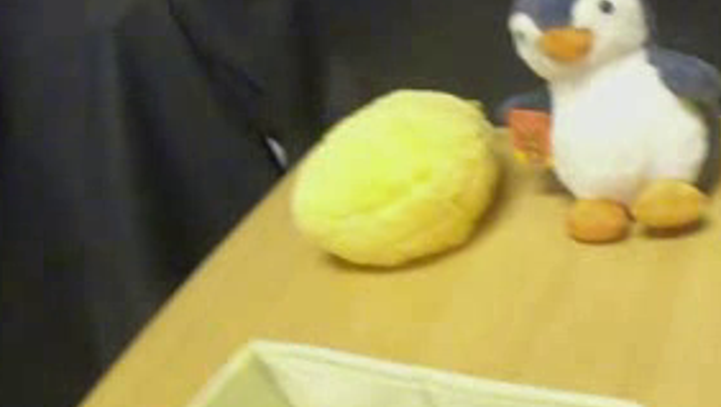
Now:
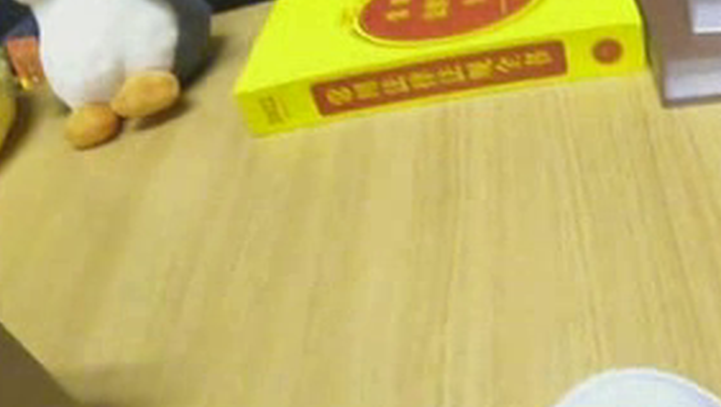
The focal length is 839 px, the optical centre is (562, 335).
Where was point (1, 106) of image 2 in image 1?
[488, 172]
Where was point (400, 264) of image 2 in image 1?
out of view
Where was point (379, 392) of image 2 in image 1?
out of view
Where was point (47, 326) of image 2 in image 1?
out of view
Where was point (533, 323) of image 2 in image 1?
out of view
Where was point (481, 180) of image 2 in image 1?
out of view
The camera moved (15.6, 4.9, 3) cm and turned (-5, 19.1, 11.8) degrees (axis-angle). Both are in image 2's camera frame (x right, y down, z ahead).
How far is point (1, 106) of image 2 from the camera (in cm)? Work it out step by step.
Same point in image 1: (488, 172)
Lens distortion: too large to triangulate
Depth ≈ 54.4 cm
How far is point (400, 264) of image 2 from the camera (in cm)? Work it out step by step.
Same point in image 1: out of view, so can't triangulate
Depth ≈ 40.5 cm
